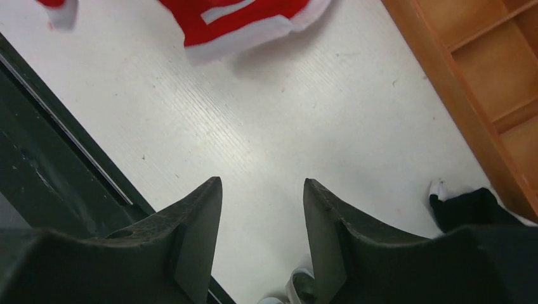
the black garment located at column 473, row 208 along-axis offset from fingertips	4.1 centimeters.
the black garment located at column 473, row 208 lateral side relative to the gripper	Right.
